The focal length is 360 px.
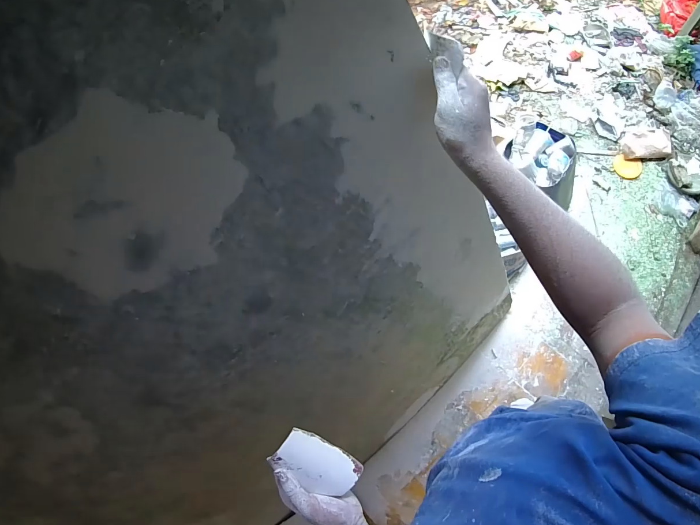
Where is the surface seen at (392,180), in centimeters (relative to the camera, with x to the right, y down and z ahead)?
(5.1, -10.2, 43.1)

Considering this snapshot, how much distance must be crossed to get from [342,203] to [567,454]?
13.33 inches

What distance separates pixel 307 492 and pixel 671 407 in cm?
36.8

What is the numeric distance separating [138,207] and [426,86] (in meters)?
0.323

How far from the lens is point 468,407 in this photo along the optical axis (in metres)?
1.335

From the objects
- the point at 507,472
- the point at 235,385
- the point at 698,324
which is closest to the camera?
the point at 698,324

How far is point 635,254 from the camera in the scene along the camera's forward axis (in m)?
1.188

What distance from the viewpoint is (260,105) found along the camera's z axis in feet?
0.880

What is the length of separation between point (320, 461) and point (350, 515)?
0.261ft

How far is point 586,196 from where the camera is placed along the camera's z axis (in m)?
1.383

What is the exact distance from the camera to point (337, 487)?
1.168 ft

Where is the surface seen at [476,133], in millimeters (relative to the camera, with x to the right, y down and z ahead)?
(123, -128, 318)

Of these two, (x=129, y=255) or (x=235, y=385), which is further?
(x=235, y=385)

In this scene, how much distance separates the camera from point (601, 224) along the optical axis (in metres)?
1.321

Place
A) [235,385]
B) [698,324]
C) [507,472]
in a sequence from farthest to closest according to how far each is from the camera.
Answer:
[235,385] > [507,472] > [698,324]

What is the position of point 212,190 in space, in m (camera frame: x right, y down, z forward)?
(-0.120, -0.062, 0.289)

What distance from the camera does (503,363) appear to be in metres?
1.347

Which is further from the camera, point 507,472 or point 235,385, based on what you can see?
point 235,385

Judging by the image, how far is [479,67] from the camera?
1886 mm

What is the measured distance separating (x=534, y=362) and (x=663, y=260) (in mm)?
770

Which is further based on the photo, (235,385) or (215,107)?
(235,385)

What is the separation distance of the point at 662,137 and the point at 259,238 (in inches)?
78.19

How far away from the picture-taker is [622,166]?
52.51 inches
